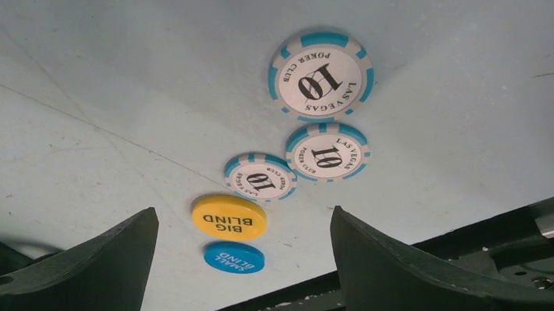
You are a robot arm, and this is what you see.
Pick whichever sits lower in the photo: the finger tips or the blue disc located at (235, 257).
the blue disc located at (235, 257)
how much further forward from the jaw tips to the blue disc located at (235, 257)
38 millimetres
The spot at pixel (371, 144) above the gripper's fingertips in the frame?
yes
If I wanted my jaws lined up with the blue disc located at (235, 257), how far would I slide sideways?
left: 7 millimetres
